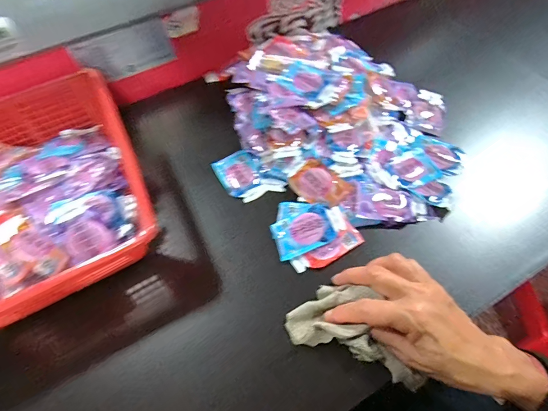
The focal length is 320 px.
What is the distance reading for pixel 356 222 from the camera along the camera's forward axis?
1.180 feet

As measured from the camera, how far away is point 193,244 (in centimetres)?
38.8

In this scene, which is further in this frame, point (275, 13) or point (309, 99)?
point (275, 13)

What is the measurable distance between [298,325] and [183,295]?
0.134 metres

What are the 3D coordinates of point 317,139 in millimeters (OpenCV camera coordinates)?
(56, -83, 401)

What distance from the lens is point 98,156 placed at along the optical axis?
403mm

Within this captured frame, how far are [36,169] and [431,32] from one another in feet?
2.559

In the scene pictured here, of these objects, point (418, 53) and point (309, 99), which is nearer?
point (309, 99)

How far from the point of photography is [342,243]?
0.346 metres

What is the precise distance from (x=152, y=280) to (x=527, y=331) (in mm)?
1031

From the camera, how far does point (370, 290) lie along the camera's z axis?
11.51 inches

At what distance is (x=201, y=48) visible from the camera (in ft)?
2.014

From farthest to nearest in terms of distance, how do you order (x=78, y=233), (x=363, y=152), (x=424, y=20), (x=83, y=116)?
(x=424, y=20) → (x=83, y=116) → (x=363, y=152) → (x=78, y=233)

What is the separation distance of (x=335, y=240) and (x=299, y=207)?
0.194ft

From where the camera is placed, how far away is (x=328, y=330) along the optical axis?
0.944 feet

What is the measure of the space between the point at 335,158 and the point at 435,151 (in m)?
0.139

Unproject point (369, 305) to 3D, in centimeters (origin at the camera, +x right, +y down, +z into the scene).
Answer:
(8.6, 9.0, 28.1)

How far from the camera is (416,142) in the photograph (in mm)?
410

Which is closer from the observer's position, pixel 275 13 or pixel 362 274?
pixel 362 274

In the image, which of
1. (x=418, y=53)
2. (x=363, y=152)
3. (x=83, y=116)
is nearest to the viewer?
(x=363, y=152)

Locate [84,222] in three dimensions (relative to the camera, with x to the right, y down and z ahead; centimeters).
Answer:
(-19.0, 1.8, 34.7)

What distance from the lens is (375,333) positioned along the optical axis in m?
0.278

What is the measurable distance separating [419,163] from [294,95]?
0.594 ft
